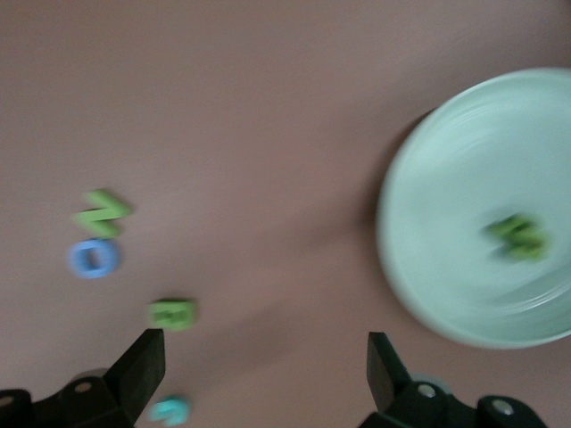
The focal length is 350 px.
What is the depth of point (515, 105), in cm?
23.7
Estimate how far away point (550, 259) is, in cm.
26.4
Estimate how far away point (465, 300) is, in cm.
27.0
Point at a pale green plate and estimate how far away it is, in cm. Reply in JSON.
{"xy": [486, 160], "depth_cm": 25.5}
